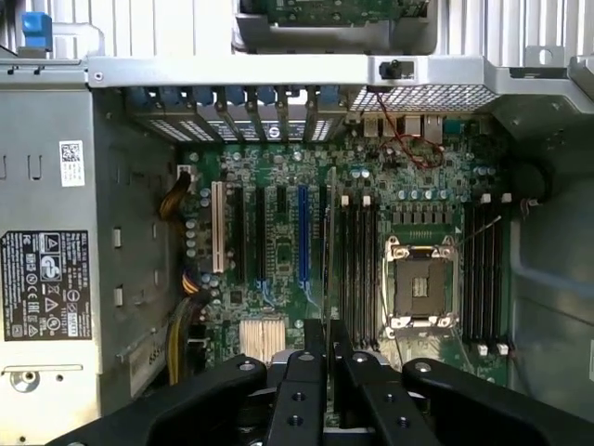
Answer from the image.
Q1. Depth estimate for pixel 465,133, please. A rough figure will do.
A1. Along the camera's viewing axis, pixel 465,133 is 36 cm out.

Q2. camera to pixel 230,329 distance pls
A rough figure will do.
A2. The photo places pixel 230,329 at a depth of 36 cm.

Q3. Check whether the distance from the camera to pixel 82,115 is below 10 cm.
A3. No.

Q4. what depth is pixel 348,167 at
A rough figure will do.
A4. Pixel 348,167 is at a depth of 36 cm.

